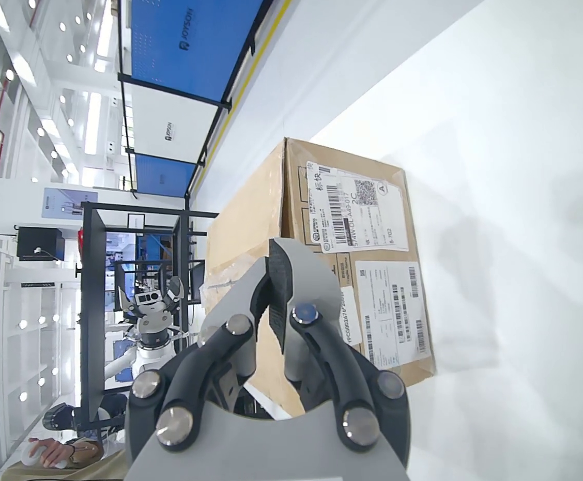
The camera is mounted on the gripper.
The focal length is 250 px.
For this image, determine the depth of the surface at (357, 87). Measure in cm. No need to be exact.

123 centimetres

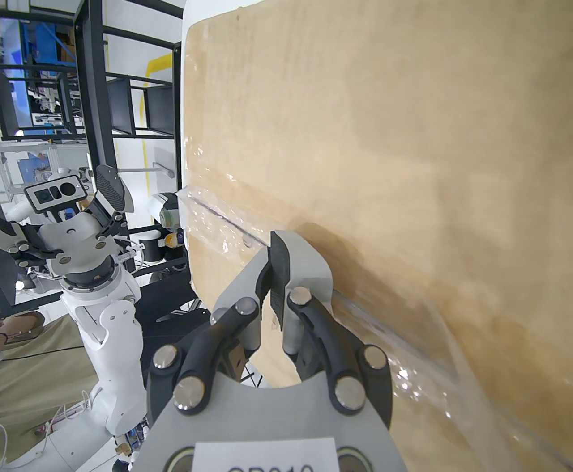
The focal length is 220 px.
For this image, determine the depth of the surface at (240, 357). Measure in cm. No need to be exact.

8 centimetres

